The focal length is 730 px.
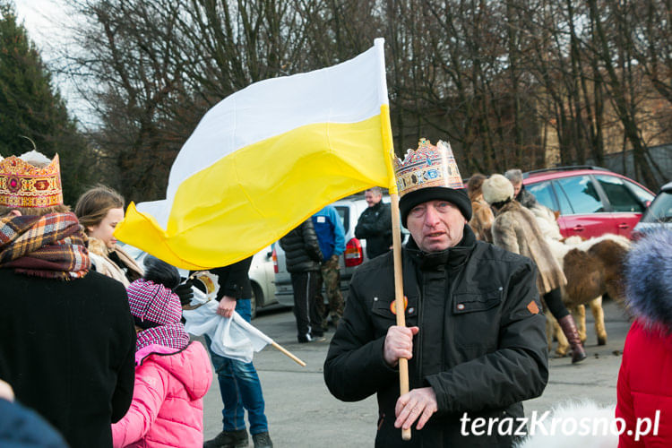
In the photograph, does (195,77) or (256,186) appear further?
(195,77)

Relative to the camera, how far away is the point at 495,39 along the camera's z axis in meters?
18.2

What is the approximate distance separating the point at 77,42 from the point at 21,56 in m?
8.40

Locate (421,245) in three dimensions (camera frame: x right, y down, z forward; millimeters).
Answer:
(335, 86, 2877)

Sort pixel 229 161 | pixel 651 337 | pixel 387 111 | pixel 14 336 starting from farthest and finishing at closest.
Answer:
1. pixel 229 161
2. pixel 387 111
3. pixel 14 336
4. pixel 651 337

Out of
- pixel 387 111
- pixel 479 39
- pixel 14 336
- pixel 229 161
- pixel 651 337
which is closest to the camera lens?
pixel 651 337

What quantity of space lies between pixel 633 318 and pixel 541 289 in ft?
17.1

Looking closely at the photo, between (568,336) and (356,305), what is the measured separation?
5.26 metres

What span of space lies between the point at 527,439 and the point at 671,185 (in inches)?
263

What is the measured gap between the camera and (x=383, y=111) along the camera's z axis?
339 centimetres

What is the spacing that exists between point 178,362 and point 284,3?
1871cm

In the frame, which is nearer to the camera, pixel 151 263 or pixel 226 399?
pixel 151 263

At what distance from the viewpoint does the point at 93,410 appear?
261cm

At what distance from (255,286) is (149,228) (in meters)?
9.20

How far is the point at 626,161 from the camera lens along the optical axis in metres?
19.4

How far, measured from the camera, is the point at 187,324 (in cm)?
570

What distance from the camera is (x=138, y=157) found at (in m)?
22.8

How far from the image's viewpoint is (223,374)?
580 centimetres

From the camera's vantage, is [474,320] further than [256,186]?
No

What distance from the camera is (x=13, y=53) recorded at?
28.8 meters

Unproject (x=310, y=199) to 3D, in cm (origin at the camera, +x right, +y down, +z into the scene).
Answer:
(-13, -12, 367)

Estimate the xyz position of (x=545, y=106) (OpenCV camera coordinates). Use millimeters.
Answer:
(5825, -3280, 20453)

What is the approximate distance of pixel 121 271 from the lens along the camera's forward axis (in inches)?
187
